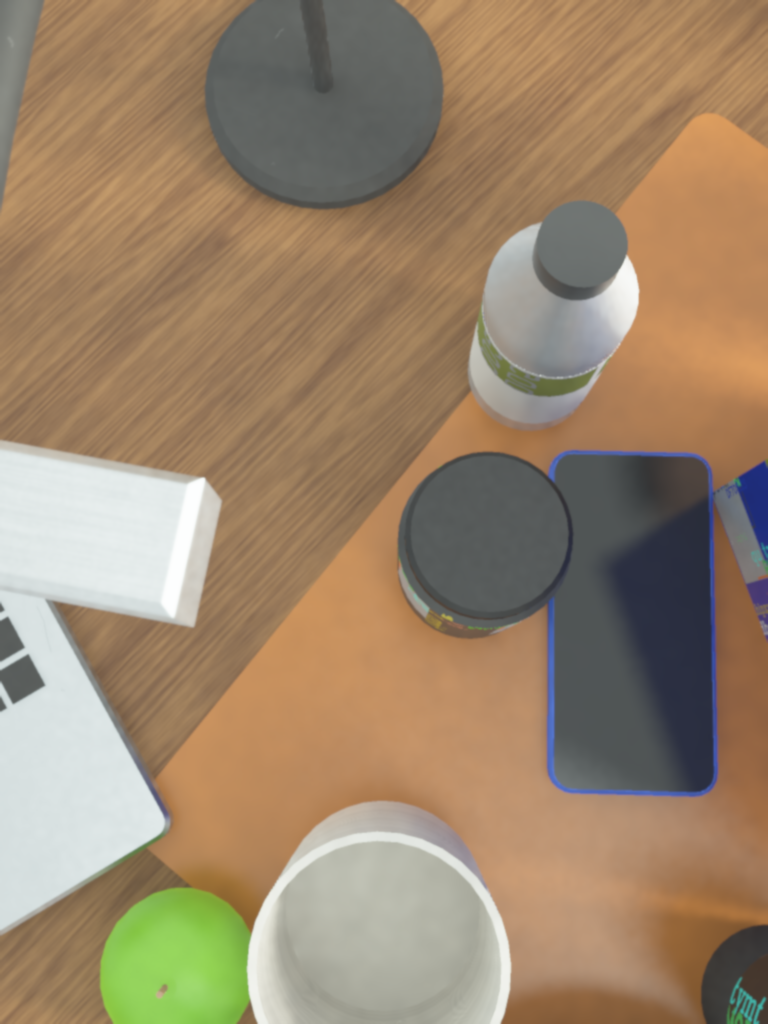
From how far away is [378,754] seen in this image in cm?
50.0

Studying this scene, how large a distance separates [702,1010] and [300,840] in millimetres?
185

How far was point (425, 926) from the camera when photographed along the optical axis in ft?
1.591

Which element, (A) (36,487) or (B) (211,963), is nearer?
(A) (36,487)

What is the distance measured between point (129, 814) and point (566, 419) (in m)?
0.260

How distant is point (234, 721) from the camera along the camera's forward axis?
0.503m

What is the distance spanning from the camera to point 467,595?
39.1cm

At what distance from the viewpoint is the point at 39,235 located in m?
0.539

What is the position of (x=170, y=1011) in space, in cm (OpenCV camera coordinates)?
(-8.1, 18.9, 43.1)

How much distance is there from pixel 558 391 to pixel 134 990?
28.3 cm

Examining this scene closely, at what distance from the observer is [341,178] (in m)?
0.523

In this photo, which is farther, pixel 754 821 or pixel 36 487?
pixel 754 821

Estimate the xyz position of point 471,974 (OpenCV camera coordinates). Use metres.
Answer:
(0.035, 0.186, 0.457)

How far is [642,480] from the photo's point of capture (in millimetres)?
509

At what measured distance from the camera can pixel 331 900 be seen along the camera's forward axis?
0.487 m

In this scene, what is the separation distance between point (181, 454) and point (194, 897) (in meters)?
0.193

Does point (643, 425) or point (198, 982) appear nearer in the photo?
point (198, 982)
